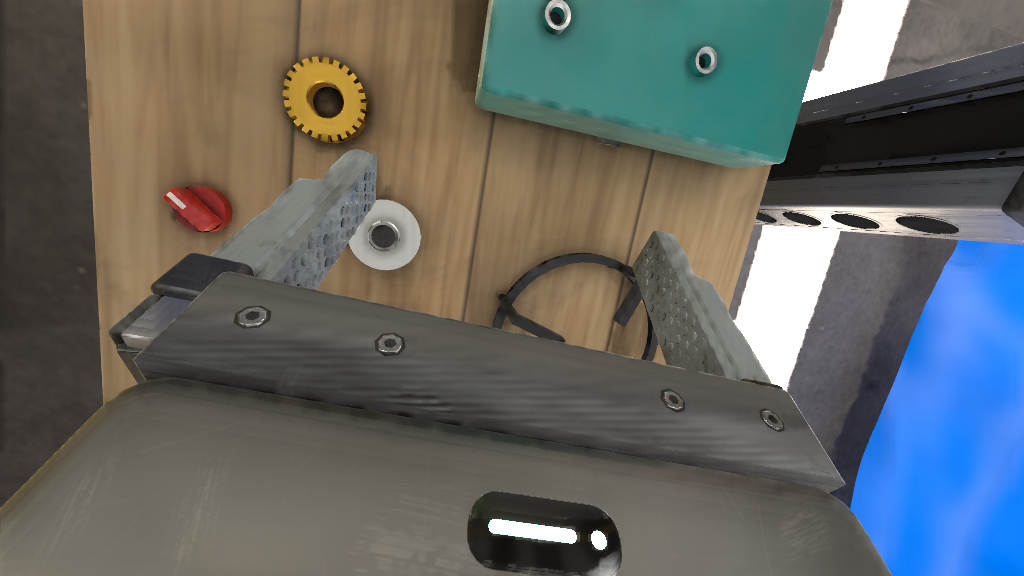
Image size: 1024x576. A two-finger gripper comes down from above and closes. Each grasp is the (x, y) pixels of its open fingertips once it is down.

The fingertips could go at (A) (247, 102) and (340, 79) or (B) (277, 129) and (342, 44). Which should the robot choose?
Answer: B

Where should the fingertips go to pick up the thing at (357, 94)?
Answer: [[297, 141], [362, 64]]

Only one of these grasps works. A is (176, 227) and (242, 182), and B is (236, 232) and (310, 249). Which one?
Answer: A

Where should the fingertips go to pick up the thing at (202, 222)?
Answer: [[179, 171], [238, 237]]

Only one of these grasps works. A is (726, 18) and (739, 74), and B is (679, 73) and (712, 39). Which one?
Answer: B

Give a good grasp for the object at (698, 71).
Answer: [[692, 36], [707, 91]]

